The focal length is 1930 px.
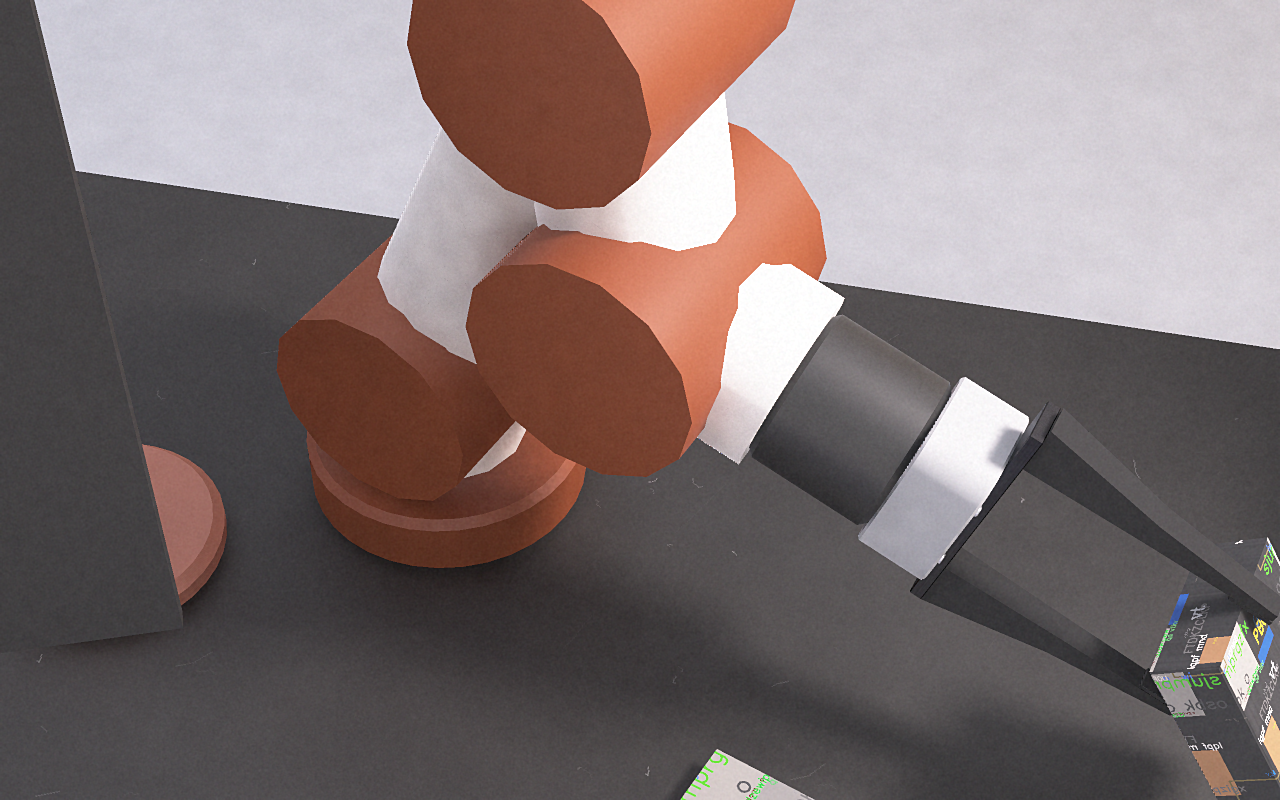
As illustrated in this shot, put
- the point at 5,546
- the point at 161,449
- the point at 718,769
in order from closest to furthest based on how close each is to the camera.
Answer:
the point at 5,546
the point at 718,769
the point at 161,449

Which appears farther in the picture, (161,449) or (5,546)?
(161,449)

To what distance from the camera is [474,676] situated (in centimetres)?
90.3

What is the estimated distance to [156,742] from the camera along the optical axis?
87.4cm

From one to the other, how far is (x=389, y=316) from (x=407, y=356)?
2.2 centimetres

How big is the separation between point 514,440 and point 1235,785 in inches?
14.76

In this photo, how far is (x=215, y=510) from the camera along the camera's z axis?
95.1 cm

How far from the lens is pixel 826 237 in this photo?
2114 millimetres

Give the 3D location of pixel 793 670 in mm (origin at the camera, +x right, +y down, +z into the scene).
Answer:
(72, 127, 908)

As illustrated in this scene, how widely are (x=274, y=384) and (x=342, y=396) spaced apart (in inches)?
5.91

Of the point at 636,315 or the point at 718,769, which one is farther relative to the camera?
the point at 718,769

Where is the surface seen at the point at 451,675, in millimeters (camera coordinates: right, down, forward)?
(-88, 129, 903)

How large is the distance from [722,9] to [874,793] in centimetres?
35.9

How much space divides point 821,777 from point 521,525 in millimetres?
191

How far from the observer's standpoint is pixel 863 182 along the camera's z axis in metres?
2.18

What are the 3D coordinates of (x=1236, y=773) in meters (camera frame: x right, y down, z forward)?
(0.235, 0.147, 0.763)

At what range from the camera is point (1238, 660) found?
2.448ft

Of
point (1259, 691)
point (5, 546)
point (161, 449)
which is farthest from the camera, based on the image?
point (161, 449)

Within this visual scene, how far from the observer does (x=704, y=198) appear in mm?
754

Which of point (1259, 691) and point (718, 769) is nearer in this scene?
point (1259, 691)

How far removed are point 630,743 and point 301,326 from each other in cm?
24.2

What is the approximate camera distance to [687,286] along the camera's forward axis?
0.75 m

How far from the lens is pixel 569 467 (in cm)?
95.4
